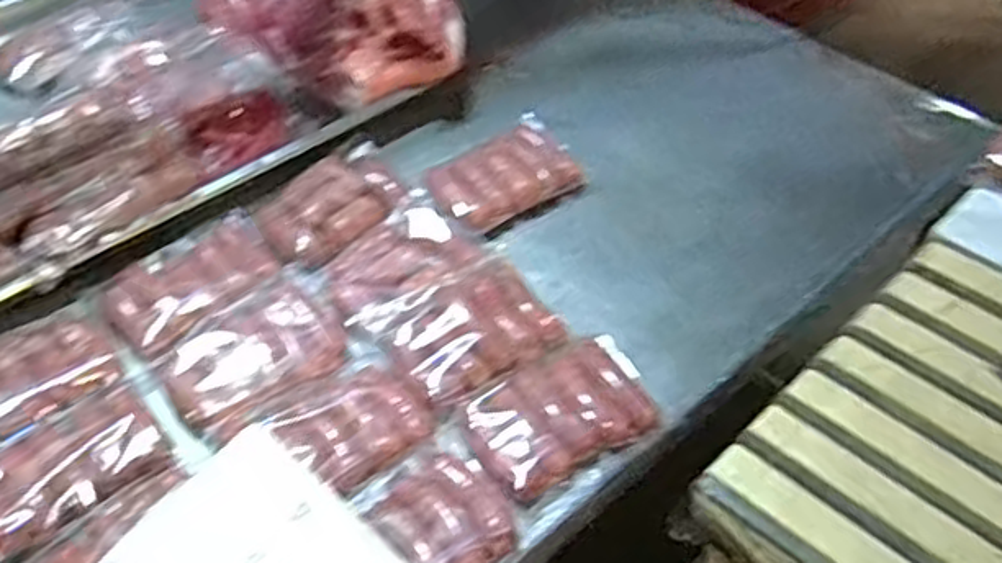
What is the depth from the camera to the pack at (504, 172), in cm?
86.3
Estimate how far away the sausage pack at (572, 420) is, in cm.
68.9
